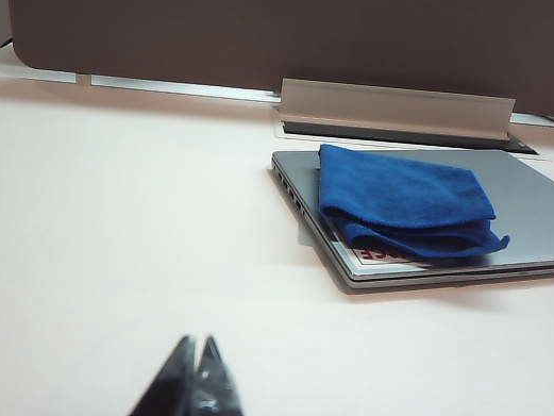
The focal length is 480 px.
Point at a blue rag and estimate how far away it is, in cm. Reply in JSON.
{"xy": [417, 208], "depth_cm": 43.1}
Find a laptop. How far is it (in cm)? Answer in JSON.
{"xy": [535, 209], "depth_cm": 50.8}
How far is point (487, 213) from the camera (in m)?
0.398
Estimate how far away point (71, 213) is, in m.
0.449
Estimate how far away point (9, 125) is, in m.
0.629
